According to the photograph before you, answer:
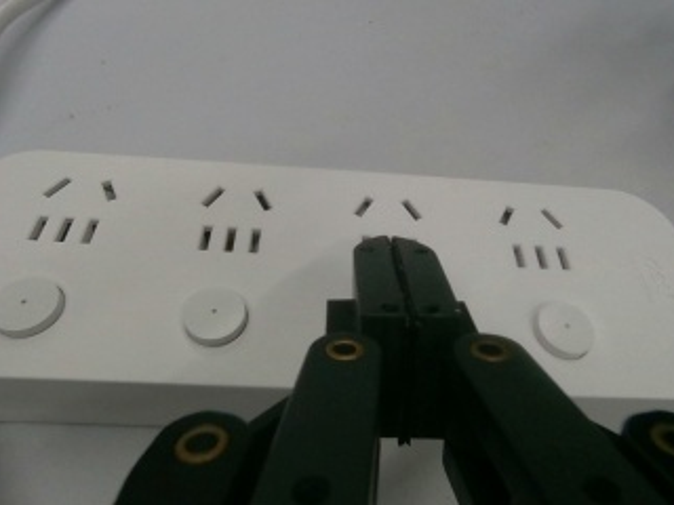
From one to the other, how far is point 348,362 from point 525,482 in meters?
0.028

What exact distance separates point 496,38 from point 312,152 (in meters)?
0.138

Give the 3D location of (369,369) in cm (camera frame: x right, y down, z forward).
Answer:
(0.5, 1.7, 6.7)

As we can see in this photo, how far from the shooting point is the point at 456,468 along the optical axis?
0.236 ft

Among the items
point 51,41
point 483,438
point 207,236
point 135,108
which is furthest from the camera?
point 51,41

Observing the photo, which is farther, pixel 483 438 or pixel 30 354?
pixel 30 354

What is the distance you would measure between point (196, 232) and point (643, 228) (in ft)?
0.419

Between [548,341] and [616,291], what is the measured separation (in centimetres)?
2.9

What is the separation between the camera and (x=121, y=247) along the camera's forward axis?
11.4cm

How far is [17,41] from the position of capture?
21.0cm

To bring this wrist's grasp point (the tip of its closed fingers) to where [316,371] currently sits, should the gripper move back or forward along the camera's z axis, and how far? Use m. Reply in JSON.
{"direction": "back", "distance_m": 0.046}

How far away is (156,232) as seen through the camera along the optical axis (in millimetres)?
118

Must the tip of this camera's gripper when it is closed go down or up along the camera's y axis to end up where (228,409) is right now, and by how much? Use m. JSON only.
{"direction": "down", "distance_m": 0.025}

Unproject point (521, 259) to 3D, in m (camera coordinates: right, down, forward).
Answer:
(0.050, 0.002, 0.123)

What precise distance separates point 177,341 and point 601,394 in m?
0.096

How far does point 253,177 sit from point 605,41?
23.7cm

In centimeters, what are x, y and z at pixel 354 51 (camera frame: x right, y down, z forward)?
(0.9, -10.1, 22.8)

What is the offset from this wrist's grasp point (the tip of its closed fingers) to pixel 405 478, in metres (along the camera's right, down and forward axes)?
(0.006, 0.051, 0.003)

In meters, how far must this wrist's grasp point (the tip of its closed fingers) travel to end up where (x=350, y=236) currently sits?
0.017

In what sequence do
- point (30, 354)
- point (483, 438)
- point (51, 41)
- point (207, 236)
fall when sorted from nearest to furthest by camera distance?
point (483, 438), point (30, 354), point (207, 236), point (51, 41)

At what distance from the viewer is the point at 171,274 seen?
11.1 centimetres

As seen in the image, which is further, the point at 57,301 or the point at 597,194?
the point at 597,194

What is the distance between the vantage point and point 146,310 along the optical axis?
105 millimetres

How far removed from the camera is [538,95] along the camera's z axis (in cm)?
21.9

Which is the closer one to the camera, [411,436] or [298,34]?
[411,436]

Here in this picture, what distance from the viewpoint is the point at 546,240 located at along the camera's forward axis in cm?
12.7

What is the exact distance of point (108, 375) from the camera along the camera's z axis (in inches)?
3.77
